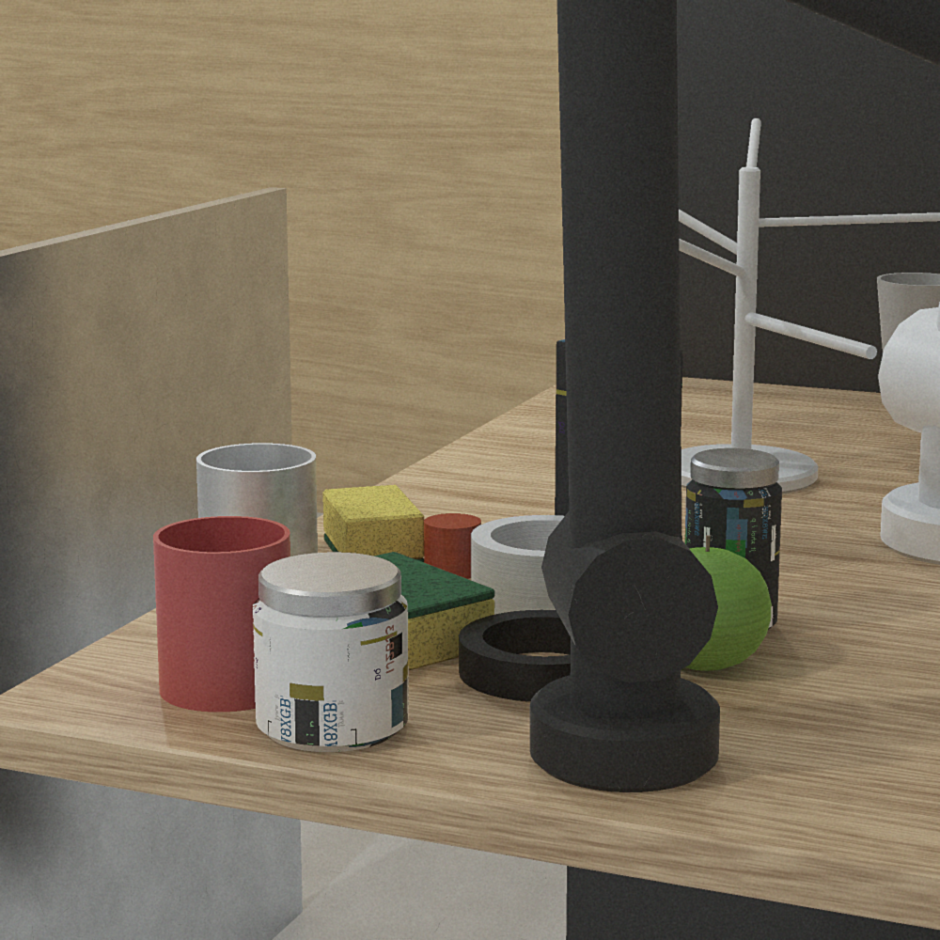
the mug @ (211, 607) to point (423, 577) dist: 19 cm.
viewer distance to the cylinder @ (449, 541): 150 cm.
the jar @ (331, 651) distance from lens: 117 cm.
